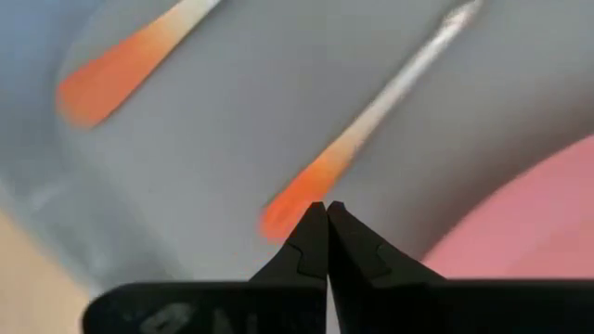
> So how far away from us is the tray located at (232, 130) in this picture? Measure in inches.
Roughly 4.7 inches
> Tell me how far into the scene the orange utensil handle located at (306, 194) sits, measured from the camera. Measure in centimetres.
Roughly 12.3 centimetres
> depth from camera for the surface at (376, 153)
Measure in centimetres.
Roughly 11.3 centimetres
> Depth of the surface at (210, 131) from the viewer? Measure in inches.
Roughly 4.7 inches
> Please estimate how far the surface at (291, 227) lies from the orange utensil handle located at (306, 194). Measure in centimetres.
Roughly 1.7 centimetres
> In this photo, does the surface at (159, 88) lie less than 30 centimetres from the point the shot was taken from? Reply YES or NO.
YES
